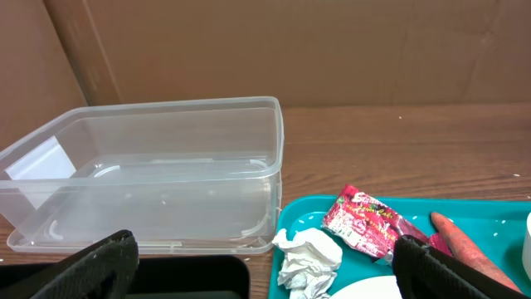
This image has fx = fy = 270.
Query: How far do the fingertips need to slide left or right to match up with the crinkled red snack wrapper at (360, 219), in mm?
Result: Maybe 103 mm to the right.
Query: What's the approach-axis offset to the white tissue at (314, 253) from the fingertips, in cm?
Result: About 10.8 cm along the axis.
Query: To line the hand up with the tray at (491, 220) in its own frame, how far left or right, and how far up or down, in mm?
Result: Aligning the claw with the tray at (491, 220) in the gripper frame takes 255 mm to the right and 131 mm down.
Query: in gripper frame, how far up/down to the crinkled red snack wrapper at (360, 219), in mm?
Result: Shift 123 mm down.
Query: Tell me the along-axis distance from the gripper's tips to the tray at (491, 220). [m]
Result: 0.166 m forward.
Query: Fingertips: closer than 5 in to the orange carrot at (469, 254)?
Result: no
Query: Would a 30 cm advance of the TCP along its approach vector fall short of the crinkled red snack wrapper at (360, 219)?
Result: no
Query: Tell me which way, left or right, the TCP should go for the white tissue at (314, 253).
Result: It's right for the white tissue at (314, 253).
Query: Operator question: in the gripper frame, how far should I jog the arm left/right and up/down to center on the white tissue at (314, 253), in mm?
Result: Move 44 mm to the right and 120 mm down.
